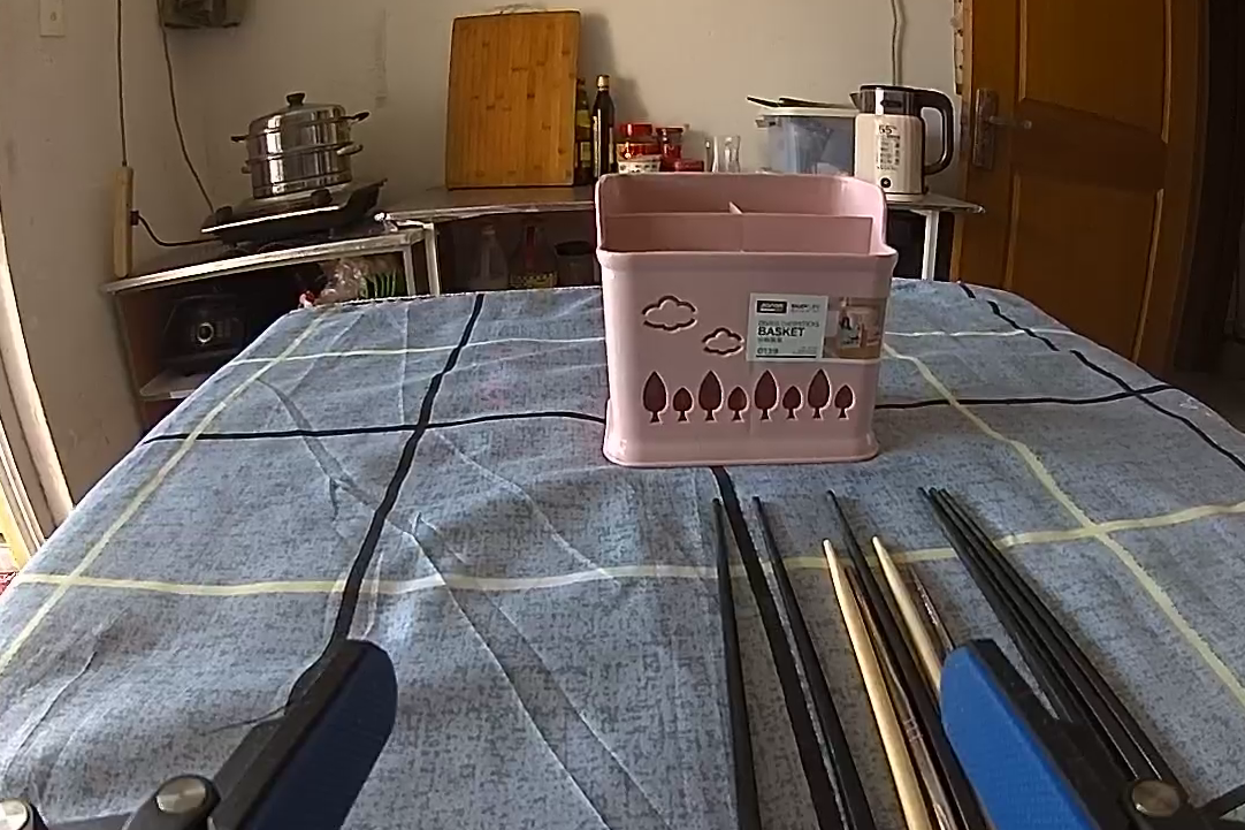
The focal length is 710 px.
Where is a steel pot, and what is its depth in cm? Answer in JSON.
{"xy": [300, 146], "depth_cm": 120.6}
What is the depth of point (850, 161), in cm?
142.5
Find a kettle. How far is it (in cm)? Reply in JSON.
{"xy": [888, 131], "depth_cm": 122.6}
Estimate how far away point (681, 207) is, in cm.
38.9
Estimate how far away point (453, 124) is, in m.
1.48
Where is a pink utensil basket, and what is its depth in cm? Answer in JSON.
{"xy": [747, 291], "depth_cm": 32.4}
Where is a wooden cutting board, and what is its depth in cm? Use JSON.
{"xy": [511, 99], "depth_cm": 146.6}
